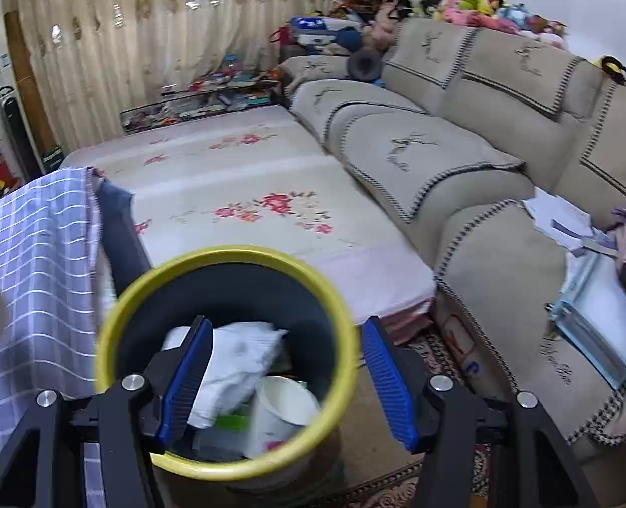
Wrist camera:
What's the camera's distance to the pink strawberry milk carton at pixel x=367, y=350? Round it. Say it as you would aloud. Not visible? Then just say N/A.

N/A

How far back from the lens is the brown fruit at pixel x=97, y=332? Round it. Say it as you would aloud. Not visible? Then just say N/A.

N/A

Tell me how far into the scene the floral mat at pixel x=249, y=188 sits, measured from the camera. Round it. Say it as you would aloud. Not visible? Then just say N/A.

One hundred twenty-eight centimetres.

